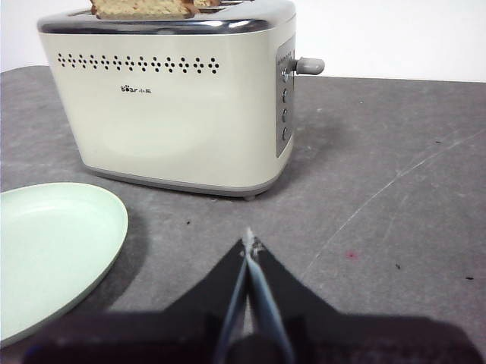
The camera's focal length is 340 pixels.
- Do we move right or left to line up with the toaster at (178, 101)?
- left
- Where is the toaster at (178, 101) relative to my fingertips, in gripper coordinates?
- left by 2.5 inches, up by 1.0 inches, forward by 8.0 inches
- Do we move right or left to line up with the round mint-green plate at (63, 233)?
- left
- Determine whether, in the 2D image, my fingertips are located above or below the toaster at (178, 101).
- below
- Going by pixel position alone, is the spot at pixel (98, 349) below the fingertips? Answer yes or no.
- yes
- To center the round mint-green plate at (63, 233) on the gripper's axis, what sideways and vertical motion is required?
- left by 7.0 inches, down by 3.7 inches
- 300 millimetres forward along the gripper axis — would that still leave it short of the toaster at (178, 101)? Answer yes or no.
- no
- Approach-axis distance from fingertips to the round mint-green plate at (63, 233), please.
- 6.9 inches
